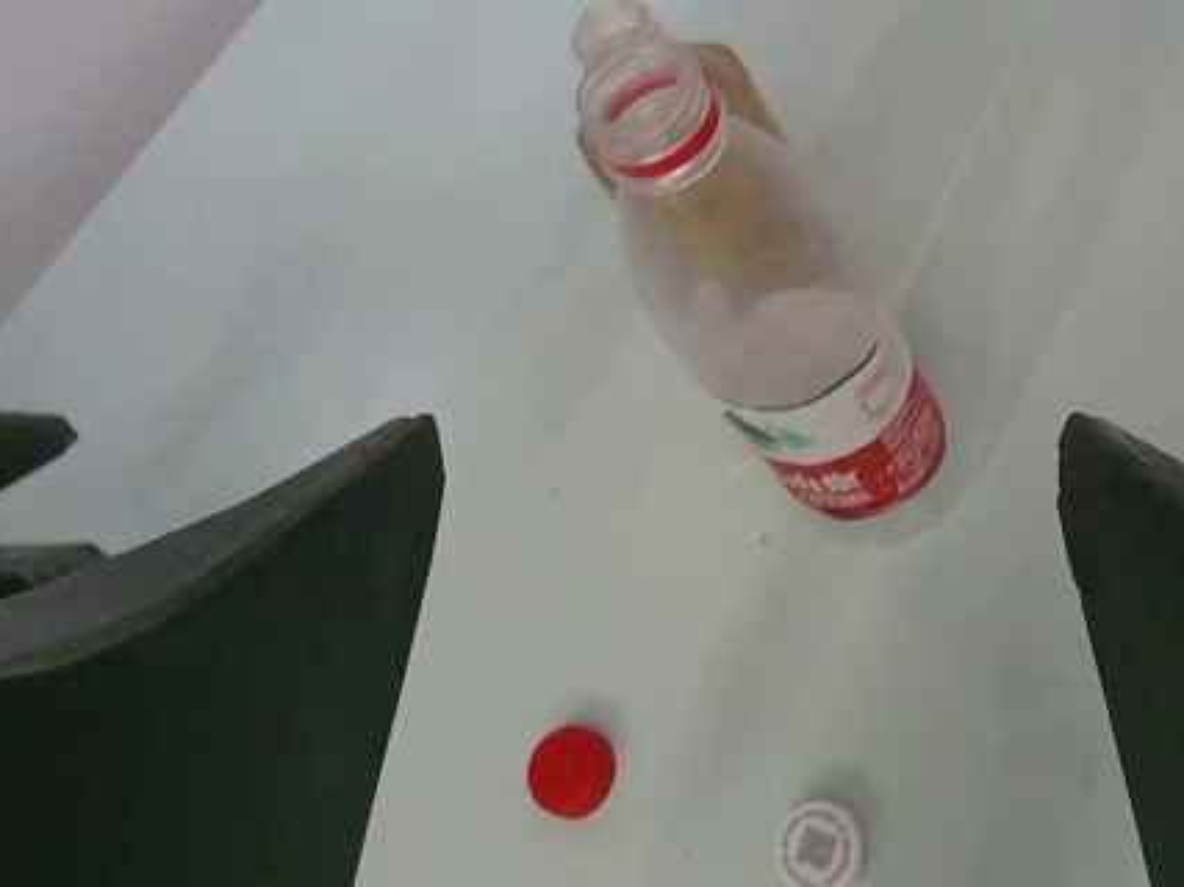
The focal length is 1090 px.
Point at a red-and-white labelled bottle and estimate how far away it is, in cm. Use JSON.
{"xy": [752, 284], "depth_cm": 27.3}
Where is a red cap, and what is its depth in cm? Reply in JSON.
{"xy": [572, 766], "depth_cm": 39.1}
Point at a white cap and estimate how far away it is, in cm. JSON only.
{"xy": [819, 852], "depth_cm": 34.6}
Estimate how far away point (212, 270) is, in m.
0.654
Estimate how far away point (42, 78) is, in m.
0.747
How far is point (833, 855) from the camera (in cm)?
34.4
